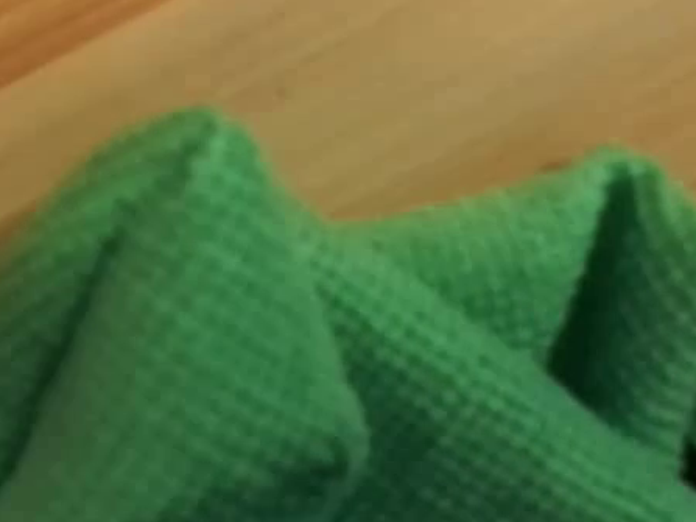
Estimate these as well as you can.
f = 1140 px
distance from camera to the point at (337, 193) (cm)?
Depth: 13.5 centimeters.
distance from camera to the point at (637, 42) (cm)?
Depth: 14.1 centimeters.
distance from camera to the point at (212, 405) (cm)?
Depth: 9.5 centimeters.
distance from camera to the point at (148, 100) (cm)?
Depth: 12.6 centimeters.
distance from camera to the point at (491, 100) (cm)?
Depth: 13.8 centimeters.
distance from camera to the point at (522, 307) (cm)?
Depth: 12.0 centimeters.
